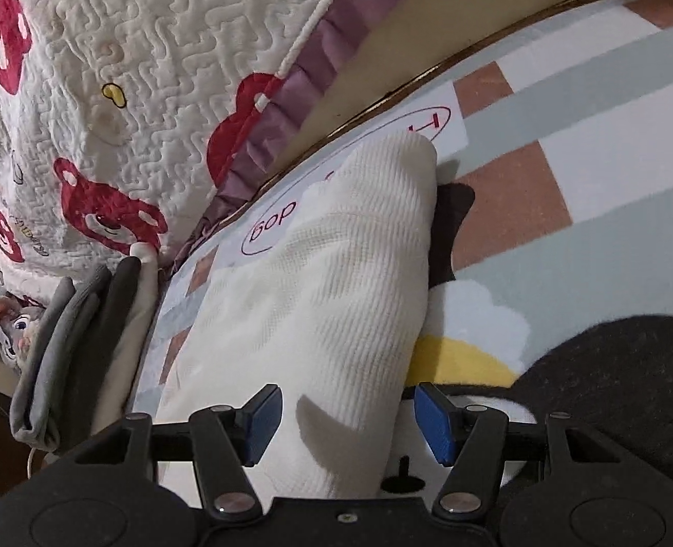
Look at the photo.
[INFO] the surface at (383, 388) → the surface at (124, 336) length: 54.1 cm
[INFO] deeper of the surface at (77, 106) and the surface at (383, 388): the surface at (77, 106)
[INFO] the surface at (382, 94) vs the surface at (313, 442) closest: the surface at (313, 442)
[INFO] distance from camera to the surface at (206, 72): 37.5 cm
[INFO] the surface at (124, 336) depth value: 55.4 cm
[INFO] the surface at (77, 81) z distance from camera: 37.7 cm
